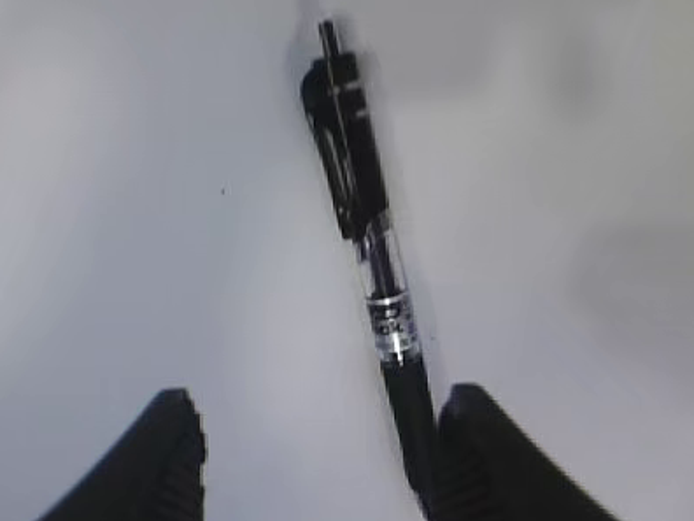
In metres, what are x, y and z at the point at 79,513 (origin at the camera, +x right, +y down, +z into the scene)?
(-0.026, 0.025, 0.084)

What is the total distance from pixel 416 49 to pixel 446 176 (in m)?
0.04

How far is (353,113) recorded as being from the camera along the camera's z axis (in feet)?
0.72

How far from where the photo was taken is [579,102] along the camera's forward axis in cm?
23.2

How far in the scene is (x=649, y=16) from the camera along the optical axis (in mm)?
229

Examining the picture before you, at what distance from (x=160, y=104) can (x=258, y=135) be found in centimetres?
2.7

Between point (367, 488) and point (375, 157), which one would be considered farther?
point (367, 488)

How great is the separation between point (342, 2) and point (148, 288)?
0.303ft

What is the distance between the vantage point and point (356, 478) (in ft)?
0.81

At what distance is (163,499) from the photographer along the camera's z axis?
9.2cm

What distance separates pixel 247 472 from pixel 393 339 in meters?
0.06

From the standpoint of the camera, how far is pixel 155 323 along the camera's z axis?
0.772 feet

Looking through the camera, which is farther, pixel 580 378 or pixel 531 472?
pixel 580 378

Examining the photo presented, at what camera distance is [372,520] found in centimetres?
25.1

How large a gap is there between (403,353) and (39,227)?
0.10 metres

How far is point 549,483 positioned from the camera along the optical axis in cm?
9.2

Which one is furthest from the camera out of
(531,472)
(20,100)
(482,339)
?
(482,339)

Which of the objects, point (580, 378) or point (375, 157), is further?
point (580, 378)

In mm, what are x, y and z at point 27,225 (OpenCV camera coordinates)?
(-85, -9, 227)

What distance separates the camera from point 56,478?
242mm

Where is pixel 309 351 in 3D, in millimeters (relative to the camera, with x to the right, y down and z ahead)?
(-11, 25, 240)

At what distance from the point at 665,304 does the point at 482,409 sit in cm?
15.1

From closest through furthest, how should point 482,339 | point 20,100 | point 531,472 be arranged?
point 531,472 < point 20,100 < point 482,339
